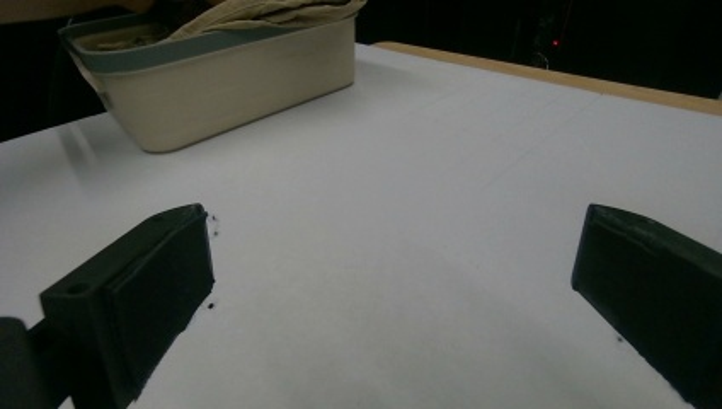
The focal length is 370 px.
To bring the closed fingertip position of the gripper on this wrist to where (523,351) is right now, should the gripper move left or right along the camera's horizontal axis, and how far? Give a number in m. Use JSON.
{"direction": "right", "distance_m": 0.060}

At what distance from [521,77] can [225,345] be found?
0.409 meters

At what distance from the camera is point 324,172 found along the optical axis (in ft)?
0.919

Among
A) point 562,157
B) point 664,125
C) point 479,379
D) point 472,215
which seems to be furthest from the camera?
point 664,125

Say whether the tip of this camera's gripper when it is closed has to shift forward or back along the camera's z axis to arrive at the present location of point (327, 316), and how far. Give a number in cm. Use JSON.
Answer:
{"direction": "forward", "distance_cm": 6.5}

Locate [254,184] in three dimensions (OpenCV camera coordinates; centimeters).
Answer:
(-7.8, -1.4, 27.4)

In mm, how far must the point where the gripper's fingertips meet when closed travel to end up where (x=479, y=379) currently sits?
83

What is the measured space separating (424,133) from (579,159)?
121 mm

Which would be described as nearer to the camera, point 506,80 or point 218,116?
point 218,116

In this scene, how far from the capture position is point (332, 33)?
37.6 centimetres

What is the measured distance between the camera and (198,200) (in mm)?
264

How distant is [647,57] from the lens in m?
1.311

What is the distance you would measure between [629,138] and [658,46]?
136.7cm

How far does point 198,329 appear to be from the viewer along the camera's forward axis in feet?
0.575

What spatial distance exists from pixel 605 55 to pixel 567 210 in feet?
5.349

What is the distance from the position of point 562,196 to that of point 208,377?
22.6 cm

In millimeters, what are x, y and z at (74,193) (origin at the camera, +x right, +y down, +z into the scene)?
(-220, -8, 282)

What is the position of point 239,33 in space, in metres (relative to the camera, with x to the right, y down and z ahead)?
(-0.103, -0.146, 0.314)

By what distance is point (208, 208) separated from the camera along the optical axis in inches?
10.02

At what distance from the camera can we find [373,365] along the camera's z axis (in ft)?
0.510

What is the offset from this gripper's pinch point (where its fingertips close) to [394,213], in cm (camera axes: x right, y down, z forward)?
(1.3, 0.0, 12.4)

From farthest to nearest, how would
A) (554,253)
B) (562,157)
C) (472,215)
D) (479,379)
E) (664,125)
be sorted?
(664,125), (562,157), (472,215), (554,253), (479,379)

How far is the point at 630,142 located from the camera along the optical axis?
0.288m

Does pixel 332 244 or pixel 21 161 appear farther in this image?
pixel 21 161

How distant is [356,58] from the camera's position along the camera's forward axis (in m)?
0.515

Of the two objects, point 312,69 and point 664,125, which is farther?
point 312,69

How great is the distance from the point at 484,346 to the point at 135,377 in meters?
0.137
